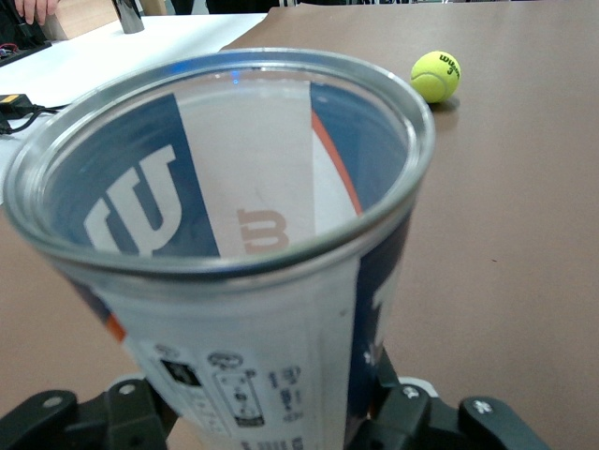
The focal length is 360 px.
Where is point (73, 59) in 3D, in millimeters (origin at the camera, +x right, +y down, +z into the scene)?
(-648, -479, 1018)

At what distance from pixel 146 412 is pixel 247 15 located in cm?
129.1

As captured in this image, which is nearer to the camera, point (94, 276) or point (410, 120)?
point (94, 276)

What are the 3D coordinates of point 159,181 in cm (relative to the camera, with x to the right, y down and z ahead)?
(-5.2, -1.7, 13.3)

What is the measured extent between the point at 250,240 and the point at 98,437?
8.8cm

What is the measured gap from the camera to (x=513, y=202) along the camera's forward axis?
1.192 ft

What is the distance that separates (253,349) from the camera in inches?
3.04

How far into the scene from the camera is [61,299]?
0.33 meters

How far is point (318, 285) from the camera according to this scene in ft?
0.23

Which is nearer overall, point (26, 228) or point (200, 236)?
point (26, 228)

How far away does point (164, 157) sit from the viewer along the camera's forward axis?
13.2cm

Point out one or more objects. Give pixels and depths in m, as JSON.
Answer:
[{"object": "can", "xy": [243, 235], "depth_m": 0.161}]

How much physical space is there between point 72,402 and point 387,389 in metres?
0.10

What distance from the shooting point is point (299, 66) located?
0.418 feet

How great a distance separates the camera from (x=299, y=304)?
7.1 centimetres

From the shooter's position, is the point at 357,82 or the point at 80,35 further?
the point at 80,35

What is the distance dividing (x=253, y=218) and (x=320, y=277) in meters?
0.09

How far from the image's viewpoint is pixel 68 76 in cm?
89.9
